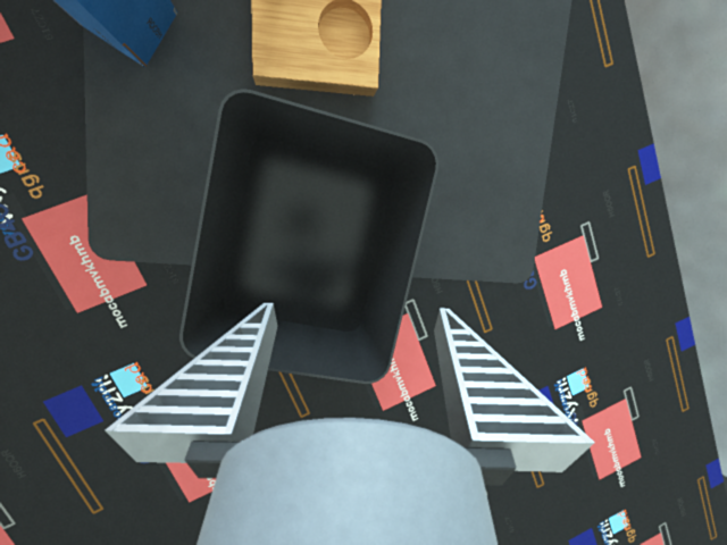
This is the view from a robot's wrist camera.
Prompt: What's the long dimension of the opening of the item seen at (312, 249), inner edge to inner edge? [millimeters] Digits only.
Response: 145

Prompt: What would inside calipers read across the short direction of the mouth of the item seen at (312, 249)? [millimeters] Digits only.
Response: 119

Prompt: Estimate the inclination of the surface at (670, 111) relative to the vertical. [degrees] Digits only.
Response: 0

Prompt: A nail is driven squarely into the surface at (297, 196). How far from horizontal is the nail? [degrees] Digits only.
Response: 90

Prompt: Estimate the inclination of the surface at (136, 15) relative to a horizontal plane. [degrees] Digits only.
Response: 90

